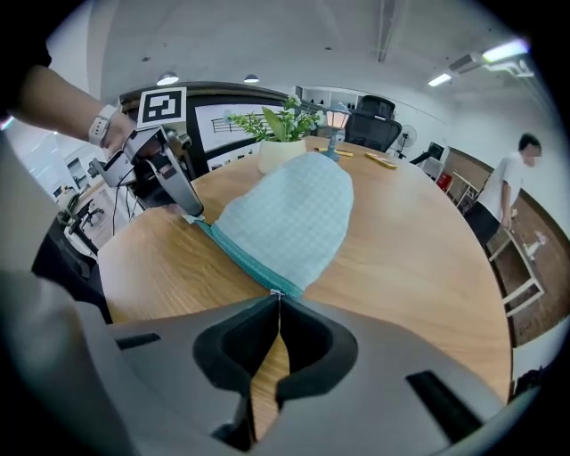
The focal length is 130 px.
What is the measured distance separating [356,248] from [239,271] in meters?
0.142

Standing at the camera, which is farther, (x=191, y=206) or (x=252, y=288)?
(x=191, y=206)

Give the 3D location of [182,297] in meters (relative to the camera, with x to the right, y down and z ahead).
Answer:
(-0.102, 0.070, 0.109)

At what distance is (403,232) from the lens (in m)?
0.177

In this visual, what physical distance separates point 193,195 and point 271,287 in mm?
166

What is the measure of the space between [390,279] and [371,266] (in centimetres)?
2.7

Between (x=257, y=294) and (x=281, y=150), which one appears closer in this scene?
(x=257, y=294)

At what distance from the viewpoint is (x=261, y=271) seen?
13.3 cm

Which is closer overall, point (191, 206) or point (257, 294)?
point (257, 294)

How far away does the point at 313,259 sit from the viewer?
0.142 m

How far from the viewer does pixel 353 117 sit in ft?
2.624

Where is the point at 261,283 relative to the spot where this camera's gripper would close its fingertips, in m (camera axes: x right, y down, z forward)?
(-0.014, 0.002, 0.023)

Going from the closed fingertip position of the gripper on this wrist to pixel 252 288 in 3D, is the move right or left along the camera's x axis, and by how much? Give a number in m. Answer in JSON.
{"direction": "left", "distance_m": 0.022}

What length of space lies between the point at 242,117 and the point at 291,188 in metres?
0.216

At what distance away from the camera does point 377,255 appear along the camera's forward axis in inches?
5.82

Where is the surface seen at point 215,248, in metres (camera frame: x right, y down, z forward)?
(-0.083, 0.023, 0.155)

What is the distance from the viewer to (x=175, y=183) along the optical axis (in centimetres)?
14.9

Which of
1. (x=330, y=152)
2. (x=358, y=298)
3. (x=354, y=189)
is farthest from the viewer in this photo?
(x=330, y=152)

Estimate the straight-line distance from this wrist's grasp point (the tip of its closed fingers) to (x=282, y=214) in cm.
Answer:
8.8

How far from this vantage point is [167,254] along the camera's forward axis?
0.475ft

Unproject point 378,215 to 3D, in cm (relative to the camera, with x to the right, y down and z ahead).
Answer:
(16.6, -2.4, 20.5)

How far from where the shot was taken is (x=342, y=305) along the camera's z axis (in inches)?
4.29

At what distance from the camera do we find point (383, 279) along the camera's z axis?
125 mm

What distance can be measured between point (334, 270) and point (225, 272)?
0.382 feet

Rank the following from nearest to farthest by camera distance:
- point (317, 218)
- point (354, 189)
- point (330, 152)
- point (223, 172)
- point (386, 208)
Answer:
point (317, 218) → point (386, 208) → point (354, 189) → point (223, 172) → point (330, 152)

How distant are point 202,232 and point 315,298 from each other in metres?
0.165
